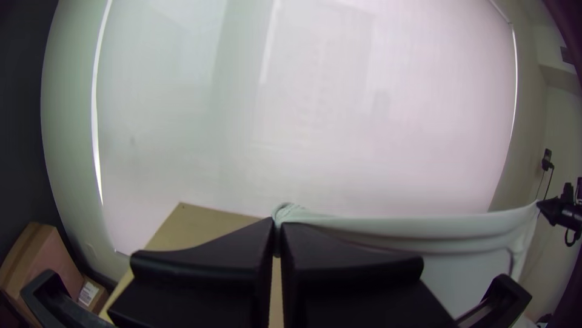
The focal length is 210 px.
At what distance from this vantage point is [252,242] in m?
0.07

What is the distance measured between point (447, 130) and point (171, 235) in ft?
3.04

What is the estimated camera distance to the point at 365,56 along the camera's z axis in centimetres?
49.4

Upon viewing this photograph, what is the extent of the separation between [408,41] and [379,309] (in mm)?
715

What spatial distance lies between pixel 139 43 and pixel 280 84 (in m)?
0.48

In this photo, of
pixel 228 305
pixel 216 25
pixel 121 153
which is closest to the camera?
pixel 228 305

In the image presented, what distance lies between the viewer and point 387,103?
1.758 ft

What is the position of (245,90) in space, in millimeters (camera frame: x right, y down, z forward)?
(-84, -201, 527)

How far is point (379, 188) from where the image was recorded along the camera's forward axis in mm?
616

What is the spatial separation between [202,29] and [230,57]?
0.13 metres

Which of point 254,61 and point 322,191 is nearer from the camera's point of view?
point 254,61

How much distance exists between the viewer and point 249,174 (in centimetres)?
60.0

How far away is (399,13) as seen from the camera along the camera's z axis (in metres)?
0.43

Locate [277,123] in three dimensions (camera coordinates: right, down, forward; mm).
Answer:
(1, -117, 556)

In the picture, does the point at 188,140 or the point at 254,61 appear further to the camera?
the point at 188,140

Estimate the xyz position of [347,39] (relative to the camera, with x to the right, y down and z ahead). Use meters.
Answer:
(0.191, -0.349, 0.479)

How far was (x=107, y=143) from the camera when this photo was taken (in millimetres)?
564

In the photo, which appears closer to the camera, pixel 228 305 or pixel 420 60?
pixel 228 305

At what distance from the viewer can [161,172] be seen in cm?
59.6

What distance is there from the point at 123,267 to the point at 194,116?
2.874 feet

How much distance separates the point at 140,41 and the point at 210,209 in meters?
0.59

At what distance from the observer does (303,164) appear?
1.943ft

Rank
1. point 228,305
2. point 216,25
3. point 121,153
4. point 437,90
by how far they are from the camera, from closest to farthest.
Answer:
point 228,305
point 216,25
point 437,90
point 121,153
